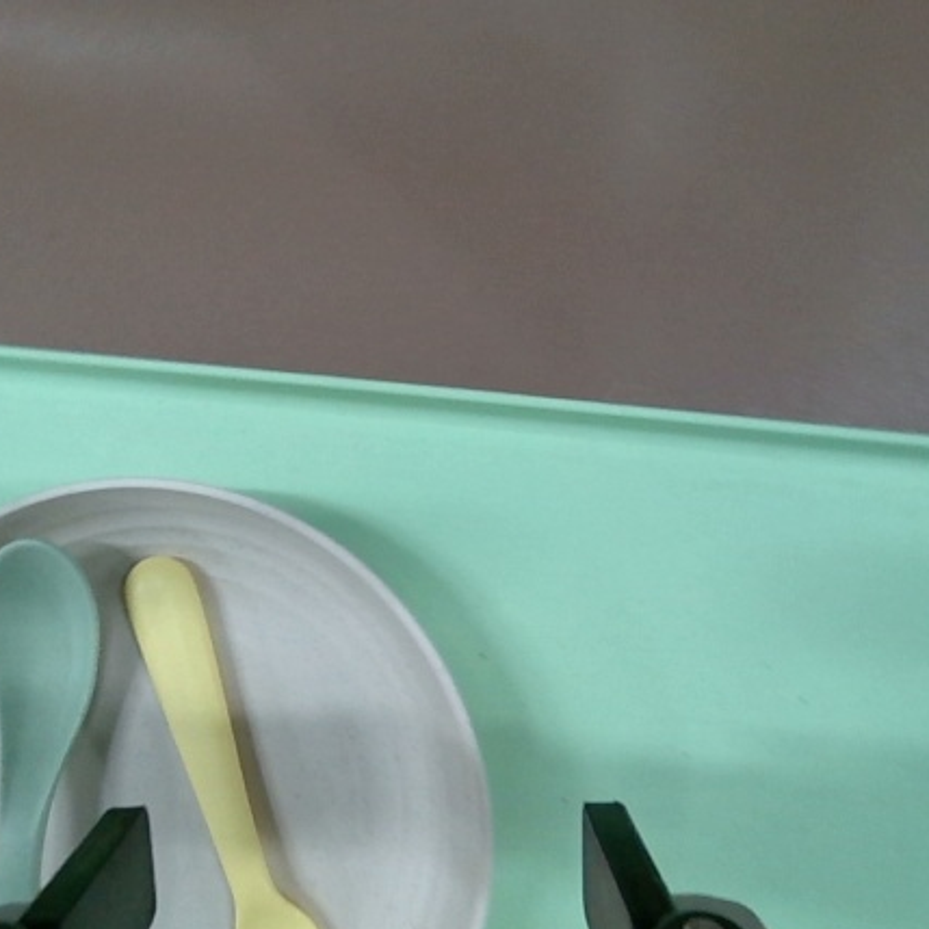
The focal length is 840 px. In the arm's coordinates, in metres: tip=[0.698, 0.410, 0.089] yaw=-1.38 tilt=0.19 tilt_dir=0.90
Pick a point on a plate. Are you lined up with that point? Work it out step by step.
Plate: pixel (358, 737)
Where the gripper would land: (418, 737)
Gap right in the picture ≈ -0.018 m
Gap up in the picture ≈ -0.001 m
Picture right, in the arm's axes = (cos(yaw), sin(yaw)) = (cos(-1.38), sin(-1.38)) = (0.190, -0.982)
Picture up, in the arm's axes = (-sin(yaw), cos(yaw)) = (0.982, 0.190)
Move = gap right × picture right + gap up × picture up = -0.018 × (0.190, -0.982) + (-0.001) × (0.982, 0.190) = (-0.004, 0.017) m
Goal = tip + move = (0.698, 0.410) + (-0.004, 0.017) = (0.694, 0.427) m
Distance to move = √((-0.004)² + 0.017²) = 0.017 m
Lined up (within 0.02 m)? 0.017 < 0.02, so yes
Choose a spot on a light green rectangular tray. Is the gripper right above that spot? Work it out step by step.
Light green rectangular tray: pixel (810, 644)
Where the gripper would land: (418, 737)
Gap right in the picture ≈ 0.112 m
Gap up in the picture ≈ 0.026 m
Picture right, in the arm's axes = (cos(yaw), sin(yaw)) = (cos(-1.38), sin(-1.38)) = (0.190, -0.982)
Picture up, in the arm's axes = (-sin(yaw), cos(yaw)) = (0.982, 0.190)
Move = gap right × picture right + gap up × picture up = 0.112 × (0.190, -0.982) + 0.026 × (0.982, 0.190) = (0.047, -0.105) m
Goal = tip + move = (0.698, 0.410) + (0.047, -0.105) = (0.745, 0.305) m
Distance to move = √(0.047² + (-0.105)²) = 0.115 m
Lined up (within 0.02 m)? 0.115 ≥ 0.02, so no
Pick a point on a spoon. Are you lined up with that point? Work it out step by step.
Spoon: pixel (40, 622)
Where the gripper would land: (418, 737)
Gap right in the picture ≈ -0.105 m
Gap up in the picture ≈ 0.035 m
Picture right, in the arm's axes = (cos(yaw), sin(yaw)) = (cos(-1.38), sin(-1.38)) = (0.190, -0.982)
Picture up, in the arm's axes = (-sin(yaw), cos(yaw)) = (0.982, 0.190)
Move = gap right × picture right + gap up × picture up = -0.105 × (0.190, -0.982) + 0.035 × (0.982, 0.190) = (0.014, 0.110) m
Goal = tip + move = (0.698, 0.410) + (0.014, 0.110) = (0.712, 0.520) m
Distance to move = √(0.014² + 0.110²) = 0.111 m
Lined up (within 0.02 m)? 0.111 ≥ 0.02, so no
